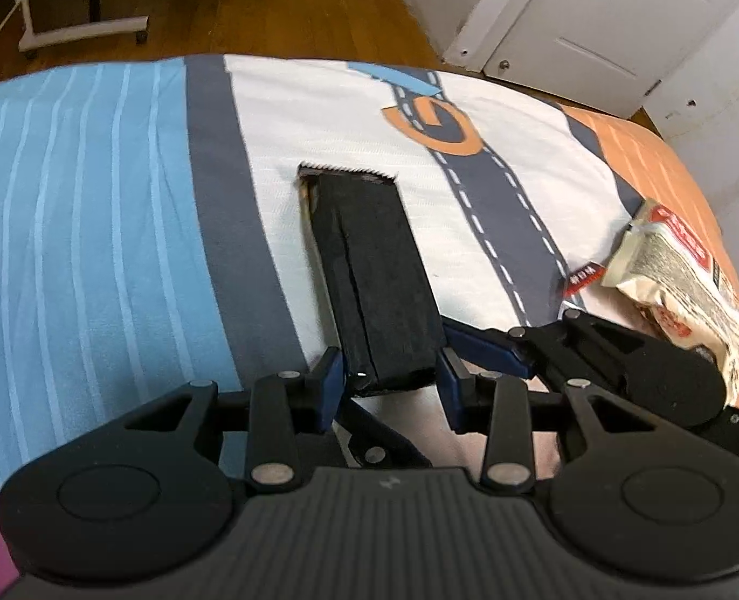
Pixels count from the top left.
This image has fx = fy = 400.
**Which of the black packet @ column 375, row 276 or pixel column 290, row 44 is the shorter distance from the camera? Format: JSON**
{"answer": "black packet @ column 375, row 276"}

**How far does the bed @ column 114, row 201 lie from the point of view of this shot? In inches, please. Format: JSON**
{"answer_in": 6.9}

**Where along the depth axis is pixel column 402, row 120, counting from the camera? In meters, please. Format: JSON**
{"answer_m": 0.263}

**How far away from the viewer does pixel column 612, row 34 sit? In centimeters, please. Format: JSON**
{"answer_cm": 90.6}

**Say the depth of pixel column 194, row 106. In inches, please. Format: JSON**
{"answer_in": 8.3}

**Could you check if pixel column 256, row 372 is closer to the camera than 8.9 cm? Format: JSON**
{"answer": false}

